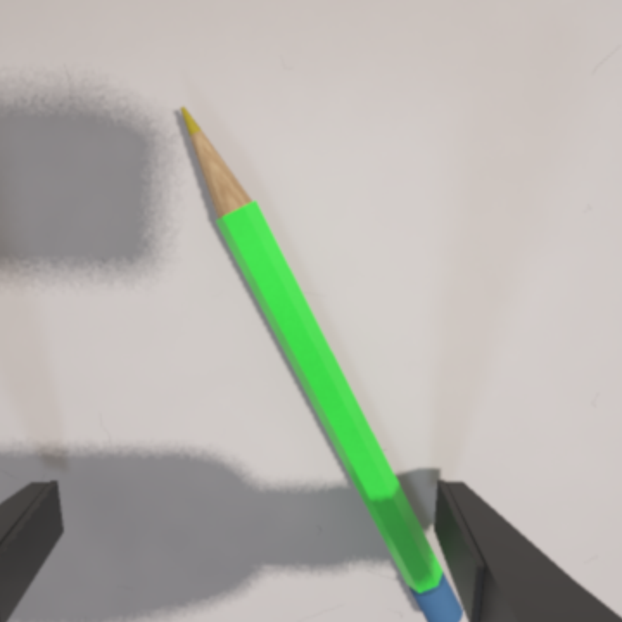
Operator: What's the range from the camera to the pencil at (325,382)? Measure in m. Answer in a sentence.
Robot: In this image, the depth of the pencil at (325,382) is roughly 0.119 m.
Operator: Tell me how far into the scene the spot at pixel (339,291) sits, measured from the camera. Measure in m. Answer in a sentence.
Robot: The spot at pixel (339,291) is at a depth of 0.123 m.
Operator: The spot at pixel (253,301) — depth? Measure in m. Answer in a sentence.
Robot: Relative to the camera, the spot at pixel (253,301) sits at a depth of 0.123 m.
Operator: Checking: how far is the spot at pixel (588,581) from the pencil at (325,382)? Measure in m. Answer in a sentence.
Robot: The spot at pixel (588,581) and the pencil at (325,382) sit about 0.086 m from each other.
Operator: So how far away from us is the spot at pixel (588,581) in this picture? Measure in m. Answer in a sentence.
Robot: The camera's distance to the spot at pixel (588,581) comes out to 0.140 m.
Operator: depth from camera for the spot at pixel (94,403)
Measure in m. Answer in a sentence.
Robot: As far as I can tell, the spot at pixel (94,403) is 0.129 m from the camera.
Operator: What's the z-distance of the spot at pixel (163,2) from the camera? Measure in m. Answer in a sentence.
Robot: The spot at pixel (163,2) is at a depth of 0.110 m.
